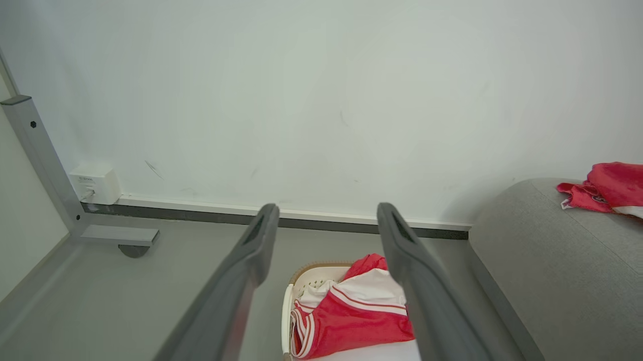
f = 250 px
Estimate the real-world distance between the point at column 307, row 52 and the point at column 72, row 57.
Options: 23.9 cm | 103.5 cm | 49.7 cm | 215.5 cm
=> 49.7 cm
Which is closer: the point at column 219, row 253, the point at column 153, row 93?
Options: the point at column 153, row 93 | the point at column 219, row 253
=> the point at column 153, row 93
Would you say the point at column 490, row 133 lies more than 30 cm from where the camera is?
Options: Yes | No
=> Yes
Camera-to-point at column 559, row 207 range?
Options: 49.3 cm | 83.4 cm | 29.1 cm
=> 49.3 cm
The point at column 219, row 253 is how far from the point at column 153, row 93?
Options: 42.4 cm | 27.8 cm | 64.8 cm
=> 42.4 cm
